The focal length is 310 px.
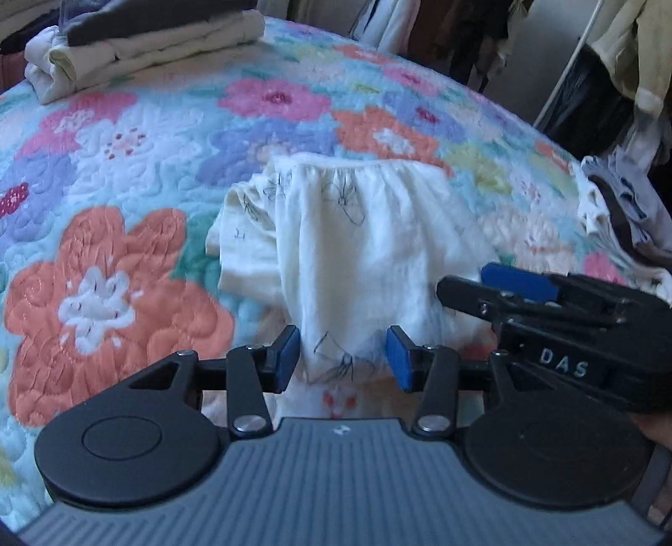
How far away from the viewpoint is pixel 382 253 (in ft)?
0.568

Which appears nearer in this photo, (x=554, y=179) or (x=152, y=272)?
(x=152, y=272)

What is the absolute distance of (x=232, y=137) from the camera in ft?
1.016

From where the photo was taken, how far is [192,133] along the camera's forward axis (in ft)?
0.982

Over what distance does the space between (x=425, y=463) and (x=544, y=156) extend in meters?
0.845

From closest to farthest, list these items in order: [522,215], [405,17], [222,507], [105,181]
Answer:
1. [222,507]
2. [105,181]
3. [522,215]
4. [405,17]

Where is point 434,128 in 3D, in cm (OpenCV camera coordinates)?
(16.5, -23.2, 49.1)

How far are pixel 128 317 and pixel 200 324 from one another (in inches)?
1.99

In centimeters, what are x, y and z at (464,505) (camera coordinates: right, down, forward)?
(2.1, 4.0, 3.7)

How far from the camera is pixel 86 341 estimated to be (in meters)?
0.148

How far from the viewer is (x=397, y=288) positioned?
169mm

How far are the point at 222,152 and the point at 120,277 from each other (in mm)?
166

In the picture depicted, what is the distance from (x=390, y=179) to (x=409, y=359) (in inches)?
4.98

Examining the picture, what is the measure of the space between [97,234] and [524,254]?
0.445 metres

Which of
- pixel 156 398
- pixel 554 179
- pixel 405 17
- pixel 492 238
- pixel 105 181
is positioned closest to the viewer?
pixel 156 398

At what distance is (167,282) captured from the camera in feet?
0.626

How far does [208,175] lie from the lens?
261 mm

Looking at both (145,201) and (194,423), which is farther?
(145,201)

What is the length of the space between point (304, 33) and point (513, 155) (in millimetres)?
677

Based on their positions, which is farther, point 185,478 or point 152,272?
point 152,272

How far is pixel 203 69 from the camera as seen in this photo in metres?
0.423

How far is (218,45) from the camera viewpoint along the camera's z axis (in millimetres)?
466

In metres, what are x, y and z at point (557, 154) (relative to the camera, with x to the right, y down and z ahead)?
(0.630, -0.314, 0.704)
